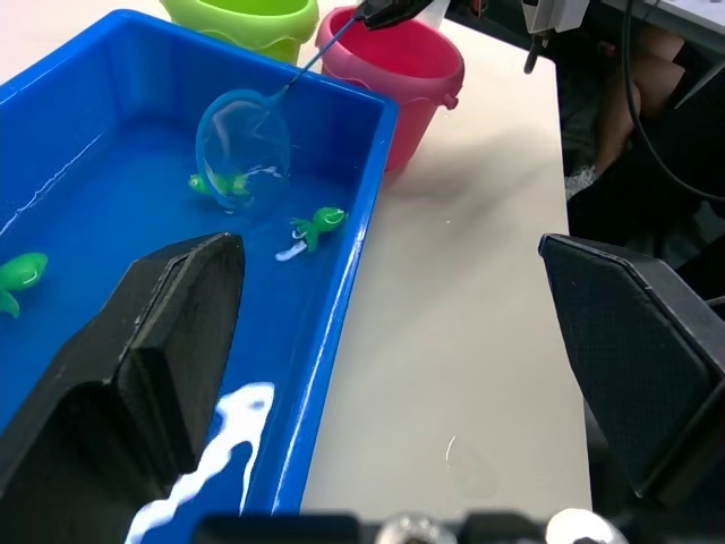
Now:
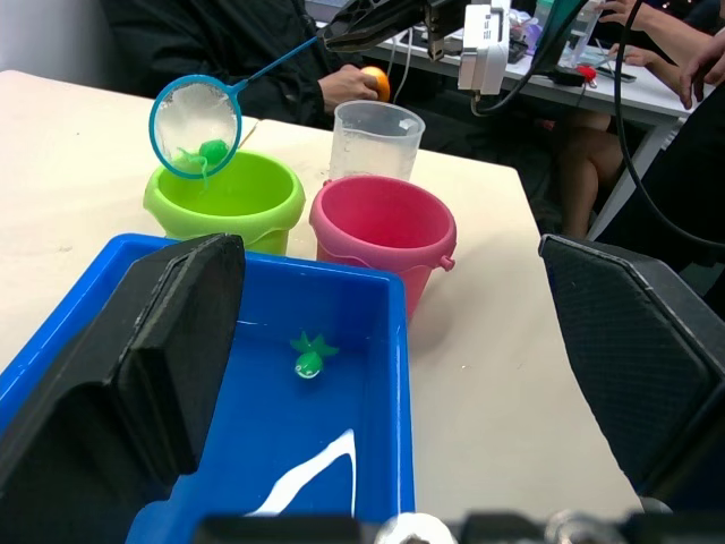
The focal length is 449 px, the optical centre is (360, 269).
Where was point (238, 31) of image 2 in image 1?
out of view
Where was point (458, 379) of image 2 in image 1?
[435, 227]
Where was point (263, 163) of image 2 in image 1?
out of view
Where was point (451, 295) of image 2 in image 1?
[452, 154]
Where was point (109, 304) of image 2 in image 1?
on the gripper
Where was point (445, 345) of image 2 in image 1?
[432, 196]
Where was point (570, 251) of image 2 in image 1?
on the gripper
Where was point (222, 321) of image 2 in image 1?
on the gripper
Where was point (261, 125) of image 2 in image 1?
out of view
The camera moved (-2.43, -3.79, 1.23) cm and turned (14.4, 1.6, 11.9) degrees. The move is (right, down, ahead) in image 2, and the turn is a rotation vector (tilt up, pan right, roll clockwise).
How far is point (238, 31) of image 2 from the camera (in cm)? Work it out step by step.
Match in image 1: out of view, so can't triangulate
Depth ≈ 90.6 cm
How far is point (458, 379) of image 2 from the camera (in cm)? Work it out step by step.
Match in image 1: (435, 227)
Lens distortion: small
Corrected for the turn = (435, 227) rotated by (-14.4, -1.6, -11.9) degrees = (424, 326)
Parallax in y = 326 − 379 = -53 px
Pixels from centre = 326 − 269 = 57 px
Depth = (focal length × move down − pixels from centre × move ahead) ÷ parallax = (449 × (-3.79) − 57 × 1.23) ÷ (-53) = (-1701.71 − 70.11) ÷ (-53) = -1771.82 ÷ (-53) = 33.4 cm
